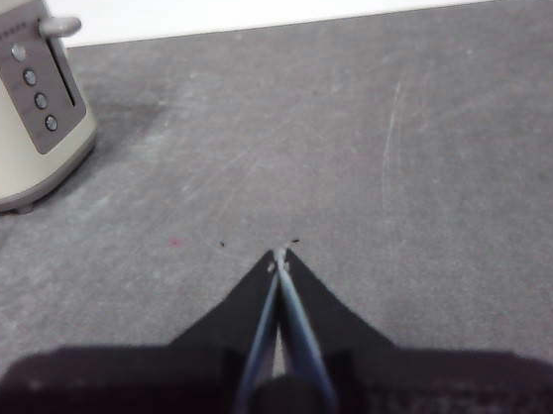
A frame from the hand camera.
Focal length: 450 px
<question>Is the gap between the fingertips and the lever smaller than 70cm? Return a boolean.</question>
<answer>True</answer>
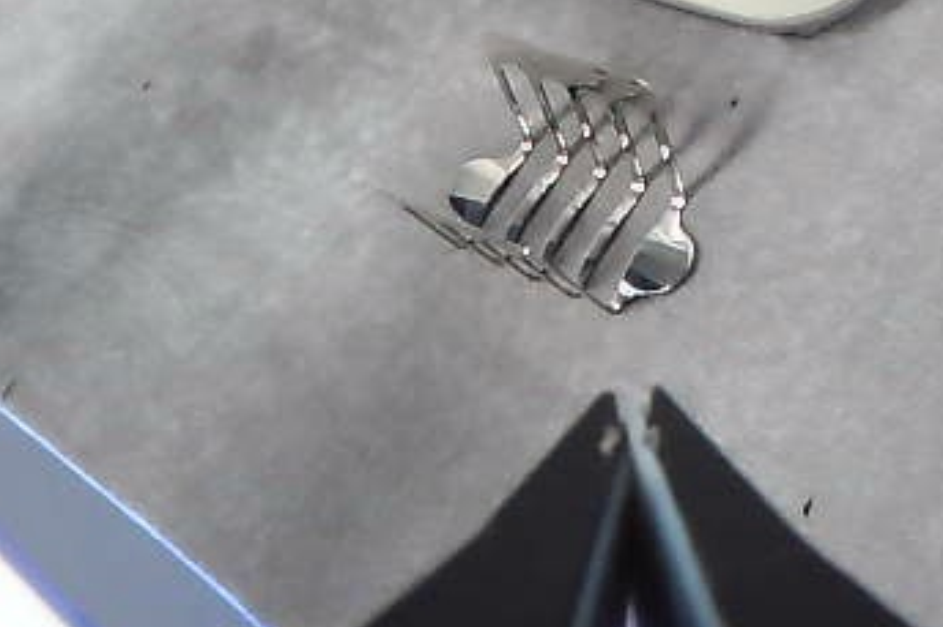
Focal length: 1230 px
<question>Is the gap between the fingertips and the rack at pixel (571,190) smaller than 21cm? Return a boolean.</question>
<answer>False</answer>
